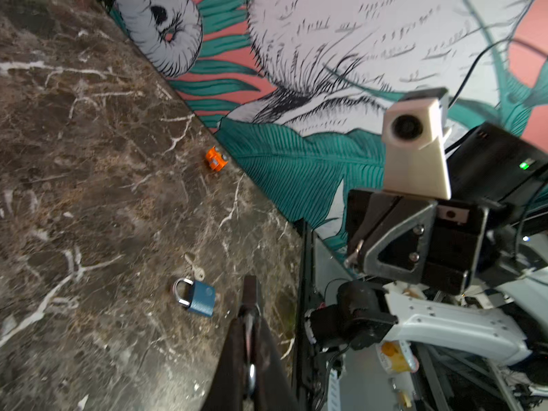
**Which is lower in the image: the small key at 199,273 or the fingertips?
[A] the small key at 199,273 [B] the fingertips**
B

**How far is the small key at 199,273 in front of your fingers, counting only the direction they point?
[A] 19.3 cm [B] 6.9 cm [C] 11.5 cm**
A

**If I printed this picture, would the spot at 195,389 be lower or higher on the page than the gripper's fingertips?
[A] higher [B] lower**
B

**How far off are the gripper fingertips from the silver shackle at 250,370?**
2.3 cm

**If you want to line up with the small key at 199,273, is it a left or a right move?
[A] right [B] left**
B

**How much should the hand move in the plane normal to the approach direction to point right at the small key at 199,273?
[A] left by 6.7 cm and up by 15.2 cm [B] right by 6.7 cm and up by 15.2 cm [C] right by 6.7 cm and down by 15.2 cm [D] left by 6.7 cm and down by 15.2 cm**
D

